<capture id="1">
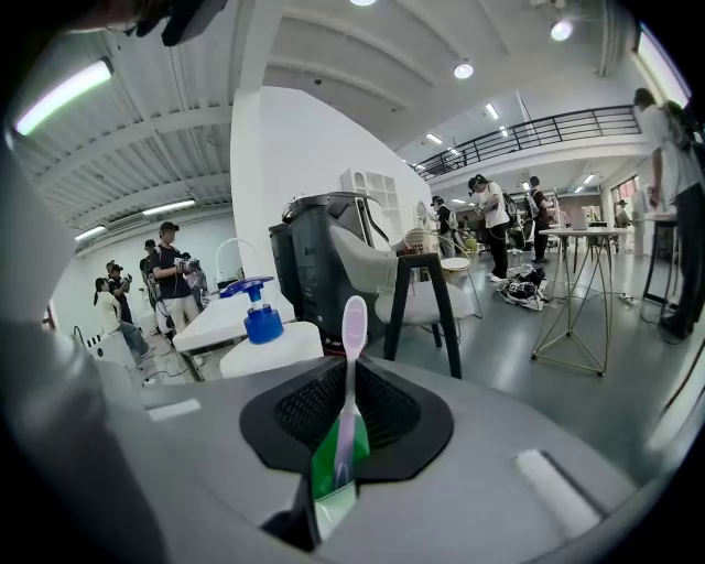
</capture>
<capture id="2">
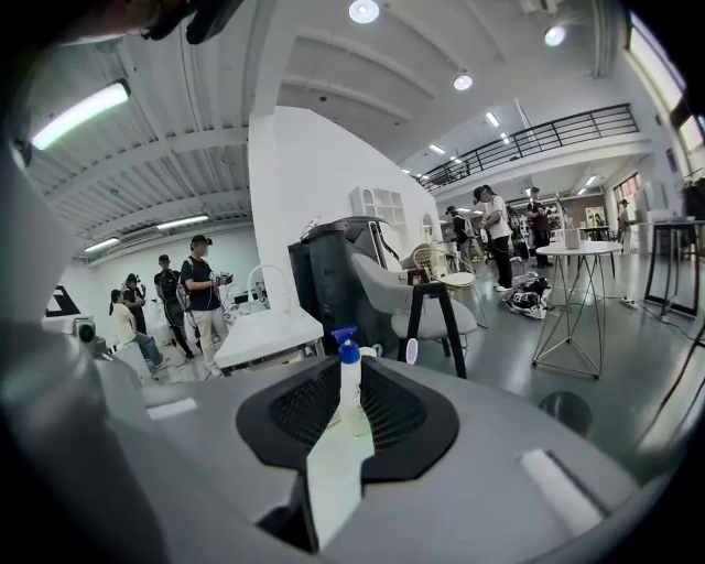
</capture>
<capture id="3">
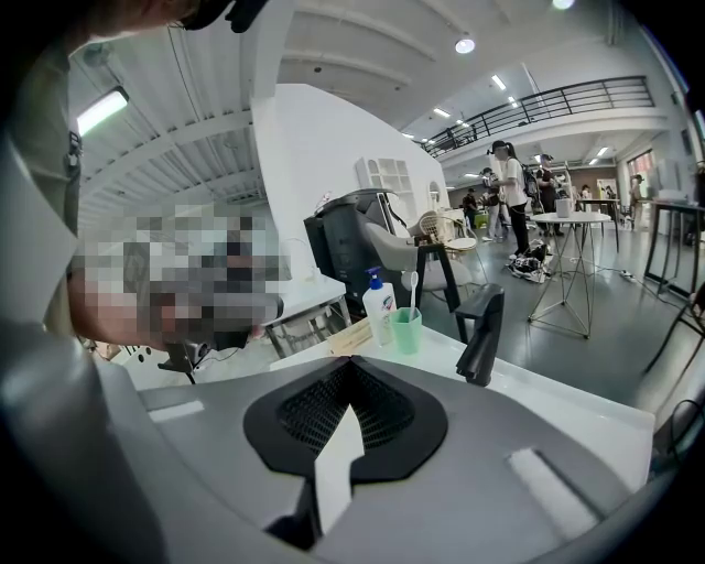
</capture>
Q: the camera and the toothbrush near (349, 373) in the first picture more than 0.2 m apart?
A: No
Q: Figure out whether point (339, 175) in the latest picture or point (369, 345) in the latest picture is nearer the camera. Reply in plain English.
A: Of point (339, 175) in the latest picture and point (369, 345) in the latest picture, the one nearer the lens is point (369, 345) in the latest picture.
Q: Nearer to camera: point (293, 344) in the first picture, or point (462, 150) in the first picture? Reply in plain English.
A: Between point (462, 150) in the first picture and point (293, 344) in the first picture, the nearer to the camera turns out to be point (293, 344) in the first picture.
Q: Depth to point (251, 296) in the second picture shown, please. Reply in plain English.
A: The camera is separated from point (251, 296) in the second picture shown by 0.77 m.
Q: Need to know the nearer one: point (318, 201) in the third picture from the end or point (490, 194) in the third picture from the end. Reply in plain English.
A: When point (318, 201) in the third picture from the end and point (490, 194) in the third picture from the end are compared by distance to the camera, the closer is point (318, 201) in the third picture from the end.
